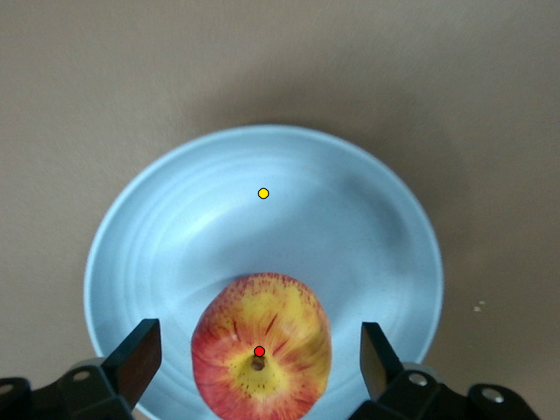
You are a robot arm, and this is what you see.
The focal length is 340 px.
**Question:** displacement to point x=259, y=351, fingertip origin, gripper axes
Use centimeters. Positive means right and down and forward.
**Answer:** [+0.0, +0.1, -0.8]

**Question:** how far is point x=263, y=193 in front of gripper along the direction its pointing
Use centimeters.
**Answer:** 3.9

